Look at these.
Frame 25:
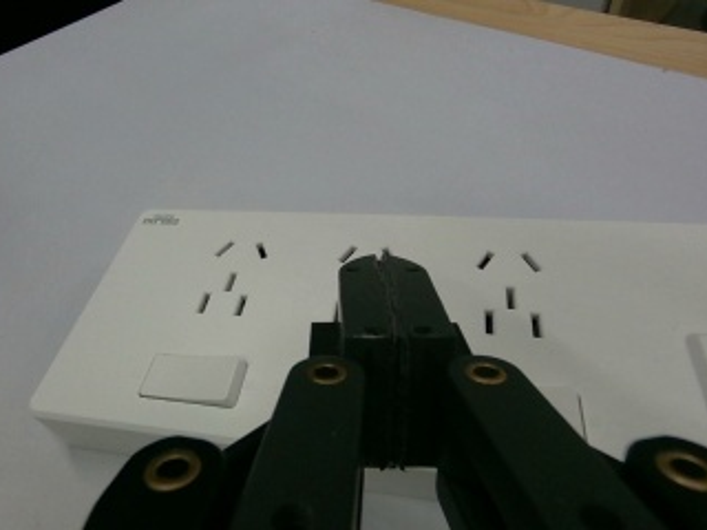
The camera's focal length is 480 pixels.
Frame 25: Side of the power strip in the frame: right.
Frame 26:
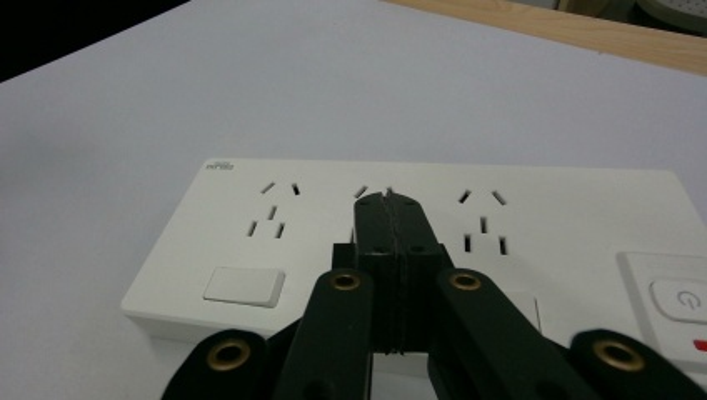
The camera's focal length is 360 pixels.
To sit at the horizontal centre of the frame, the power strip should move left.
